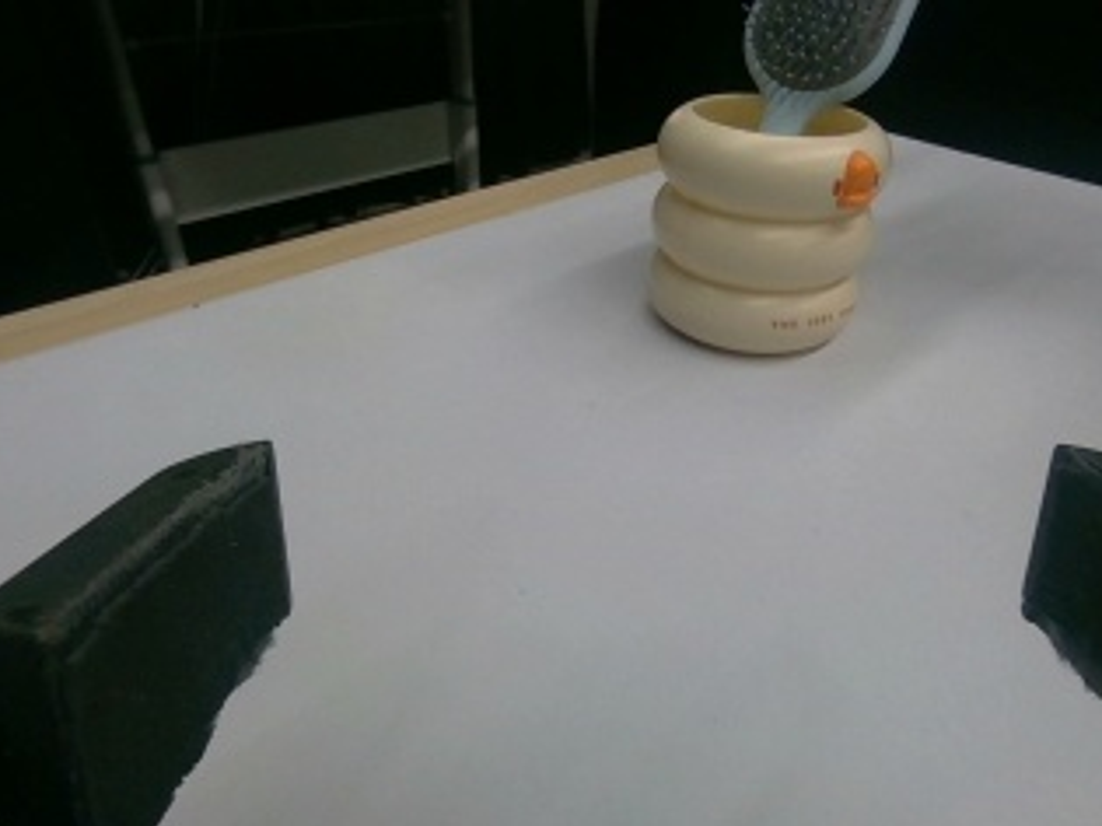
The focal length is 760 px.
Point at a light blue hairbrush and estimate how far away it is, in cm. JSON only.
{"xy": [820, 43], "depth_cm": 33.6}
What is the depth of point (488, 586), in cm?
23.9
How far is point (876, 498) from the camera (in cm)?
28.2
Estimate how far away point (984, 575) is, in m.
0.252
